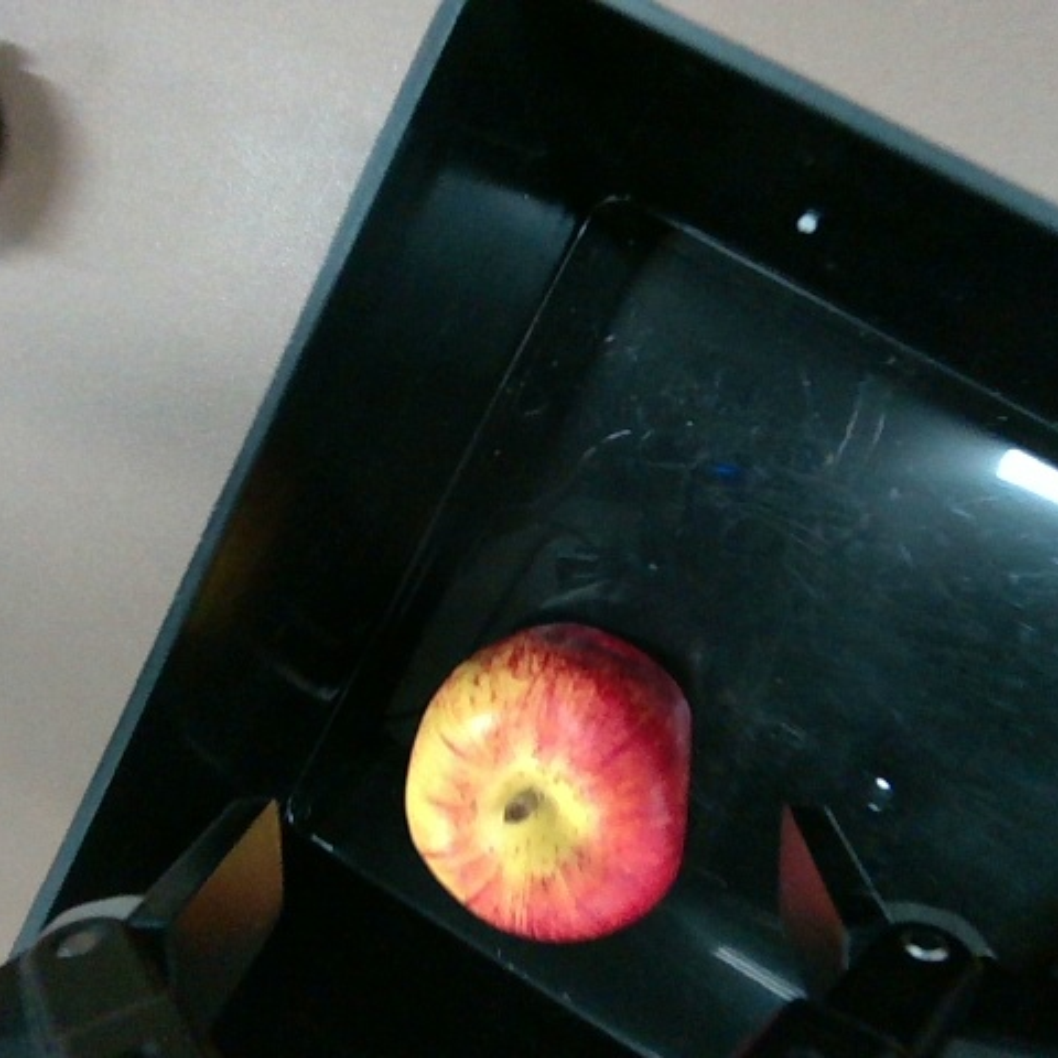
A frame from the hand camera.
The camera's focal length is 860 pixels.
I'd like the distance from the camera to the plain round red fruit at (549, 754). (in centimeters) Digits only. 18.7
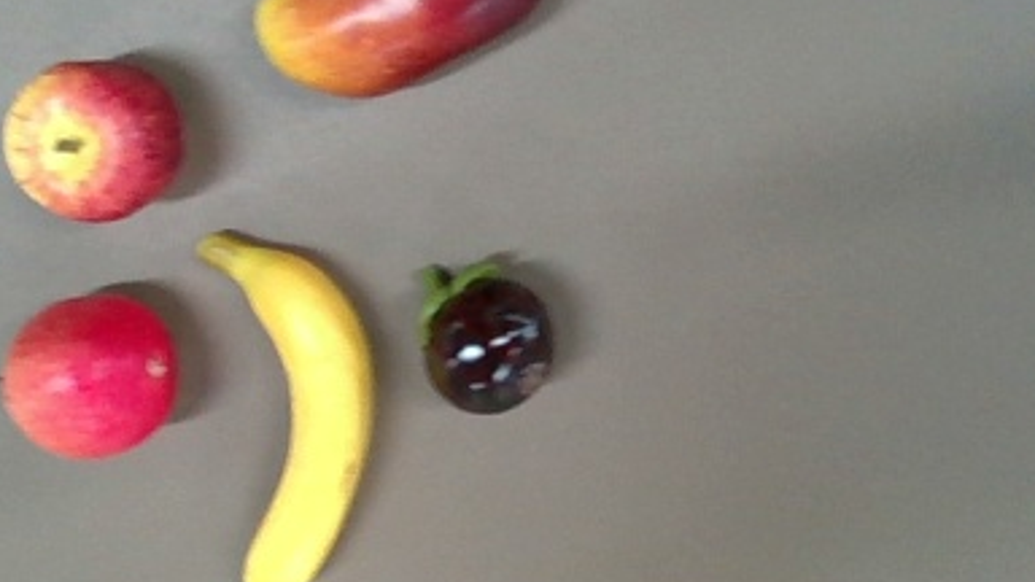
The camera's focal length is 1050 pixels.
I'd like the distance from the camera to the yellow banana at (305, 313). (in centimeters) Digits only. 47.4
